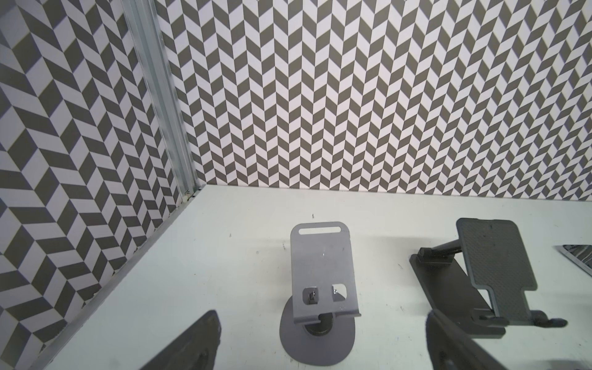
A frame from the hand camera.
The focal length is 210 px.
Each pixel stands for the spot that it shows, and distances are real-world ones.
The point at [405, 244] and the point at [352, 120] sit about 26 cm from each other.
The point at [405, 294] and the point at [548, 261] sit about 29 cm from each other.
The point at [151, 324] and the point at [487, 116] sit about 67 cm from each other.
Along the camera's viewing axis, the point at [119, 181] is 32 cm out.
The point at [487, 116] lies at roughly 46 cm from the camera.
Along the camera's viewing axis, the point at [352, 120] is 45 cm out.
